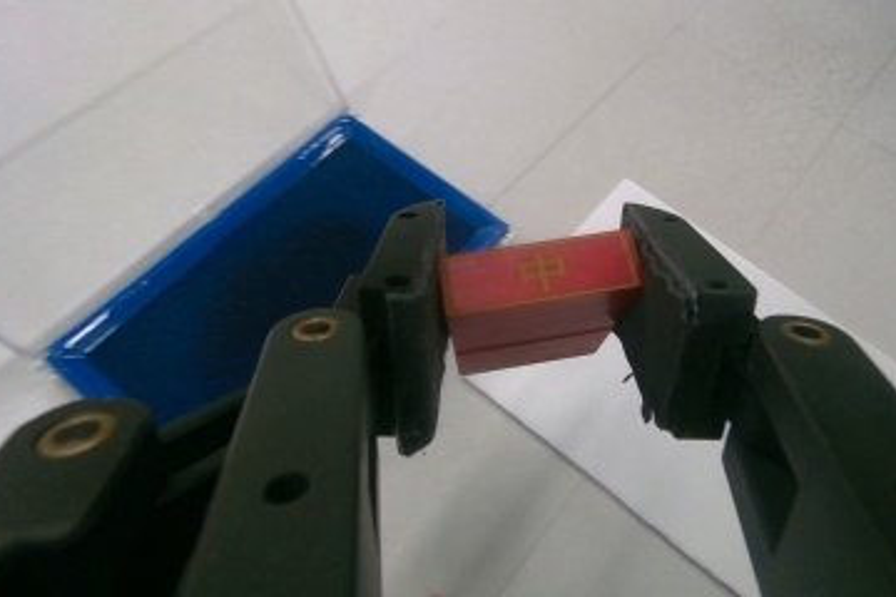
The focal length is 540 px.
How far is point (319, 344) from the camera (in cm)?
7.2
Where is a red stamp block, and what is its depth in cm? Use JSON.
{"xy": [536, 299], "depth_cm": 9.5}
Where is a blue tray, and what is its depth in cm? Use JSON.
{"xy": [235, 279], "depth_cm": 18.3}
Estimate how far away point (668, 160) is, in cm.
23.5
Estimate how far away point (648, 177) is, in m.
0.230
